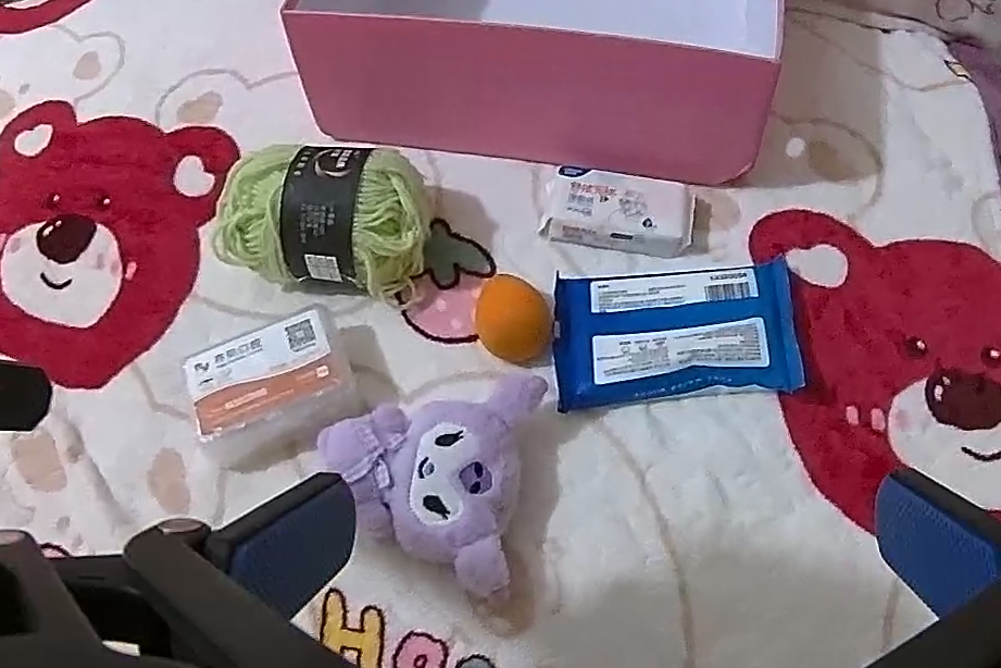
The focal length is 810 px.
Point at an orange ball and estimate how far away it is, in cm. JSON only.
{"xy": [512, 314], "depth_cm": 41.6}
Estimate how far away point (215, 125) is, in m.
0.516
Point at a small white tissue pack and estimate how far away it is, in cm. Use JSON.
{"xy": [618, 212], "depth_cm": 46.9}
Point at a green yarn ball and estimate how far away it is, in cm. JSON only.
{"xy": [321, 218], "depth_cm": 41.1}
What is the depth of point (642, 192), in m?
0.478
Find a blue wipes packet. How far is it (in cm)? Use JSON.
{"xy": [679, 342], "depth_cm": 41.8}
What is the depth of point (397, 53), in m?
0.435
